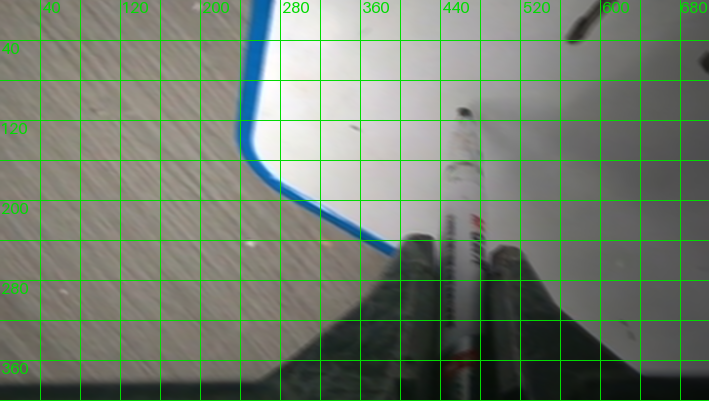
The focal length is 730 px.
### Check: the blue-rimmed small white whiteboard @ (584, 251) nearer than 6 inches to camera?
No.

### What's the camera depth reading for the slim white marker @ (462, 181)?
6 inches.

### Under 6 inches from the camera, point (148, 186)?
No.

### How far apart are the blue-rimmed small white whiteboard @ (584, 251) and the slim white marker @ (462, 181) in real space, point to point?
3 inches.

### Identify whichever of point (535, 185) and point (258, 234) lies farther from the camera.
Point (258, 234).

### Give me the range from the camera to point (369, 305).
4 inches.

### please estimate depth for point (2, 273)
13 inches.

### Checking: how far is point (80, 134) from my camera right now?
12 inches.

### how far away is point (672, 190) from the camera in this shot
7 inches.

